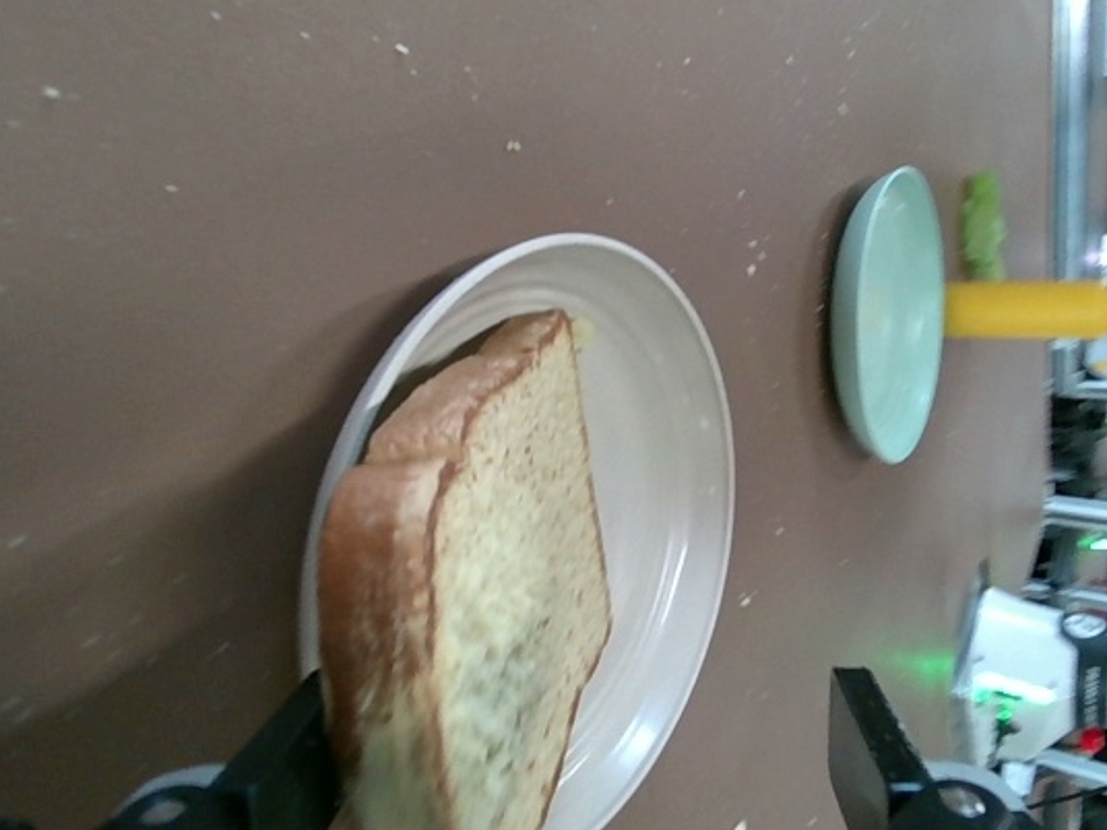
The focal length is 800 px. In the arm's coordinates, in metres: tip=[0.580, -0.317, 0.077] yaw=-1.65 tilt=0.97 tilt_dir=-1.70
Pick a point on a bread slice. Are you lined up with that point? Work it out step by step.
Bread slice: pixel (476, 583)
Spot straight below the gripper: (511, 655)
Gap right in the image ≈ -0.012 m
Gap up in the image ≈ 0.021 m
Image right, in the arm's axes = (cos(yaw), sin(yaw)) = (cos(-1.65), sin(-1.65)) = (-0.079, -0.997)
Image up, in the arm's axes = (-sin(yaw), cos(yaw)) = (0.997, -0.079)
Move = gap right × image right + gap up × image up = -0.012 × (-0.079, -0.997) + 0.021 × (0.997, -0.079) = (0.022, 0.010) m
New position = tip + move = (0.580, -0.317) + (0.022, 0.010) = (0.602, -0.307) m
Distance to move = √(0.022² + 0.010²) = 0.024 m
Lined up (within 0.02 m)? 0.024 ≥ 0.02, so no
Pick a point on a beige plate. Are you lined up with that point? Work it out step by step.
Beige plate: pixel (670, 397)
Spot straight below the gripper: (511, 655)
Gap right in the image ≈ 0.141 m
Gap up in the image ≈ 0.035 m
Image right, in the arm's axes = (cos(yaw), sin(yaw)) = (cos(-1.65), sin(-1.65)) = (-0.079, -0.997)
Image up, in the arm's axes = (-sin(yaw), cos(yaw)) = (0.997, -0.079)
Move = gap right × image right + gap up × image up = 0.141 × (-0.079, -0.997) + 0.035 × (0.997, -0.079) = (0.024, -0.143) m
New position = tip + move = (0.580, -0.317) + (0.024, -0.143) = (0.604, -0.460) m
Distance to move = √(0.024² + (-0.143)²) = 0.145 m
Lined up (within 0.02 m)? 0.145 ≥ 0.02, so no
